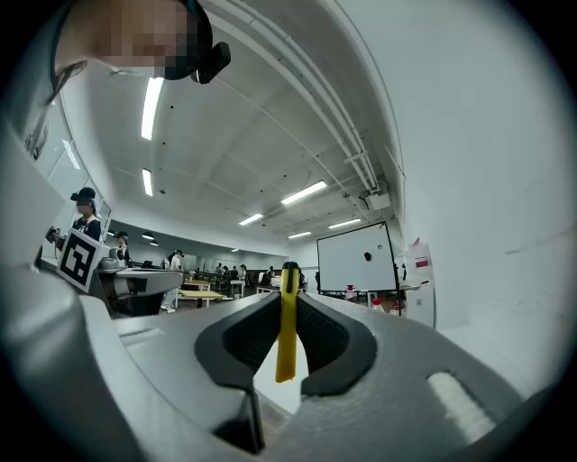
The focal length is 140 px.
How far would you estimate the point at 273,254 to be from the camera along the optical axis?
248.79 inches

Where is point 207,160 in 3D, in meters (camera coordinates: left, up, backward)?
(2.012, 1.642, -2.917)

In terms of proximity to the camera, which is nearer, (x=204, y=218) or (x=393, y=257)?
(x=393, y=257)

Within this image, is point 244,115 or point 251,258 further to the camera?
point 251,258

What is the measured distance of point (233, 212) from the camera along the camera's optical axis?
5577 mm

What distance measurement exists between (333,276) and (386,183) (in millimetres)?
3017

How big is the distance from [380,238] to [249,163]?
317.2cm

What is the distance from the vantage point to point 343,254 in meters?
1.958

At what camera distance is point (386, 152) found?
1804 mm

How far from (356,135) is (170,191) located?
5.695 metres

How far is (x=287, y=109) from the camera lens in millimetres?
1939

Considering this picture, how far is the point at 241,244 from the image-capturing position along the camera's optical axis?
5.558 meters

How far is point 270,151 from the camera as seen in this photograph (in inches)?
109.70

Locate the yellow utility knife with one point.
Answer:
(285,338)

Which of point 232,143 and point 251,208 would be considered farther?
point 251,208

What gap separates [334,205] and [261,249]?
12.106 feet

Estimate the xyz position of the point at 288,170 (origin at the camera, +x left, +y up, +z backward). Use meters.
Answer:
(0.005, 1.427, -3.330)

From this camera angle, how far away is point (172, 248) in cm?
515.6
